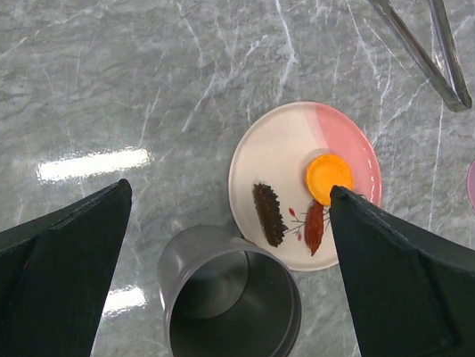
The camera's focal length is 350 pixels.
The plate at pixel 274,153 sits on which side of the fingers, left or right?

right

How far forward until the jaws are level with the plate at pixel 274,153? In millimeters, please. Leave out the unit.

193

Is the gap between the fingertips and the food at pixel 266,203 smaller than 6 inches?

No.

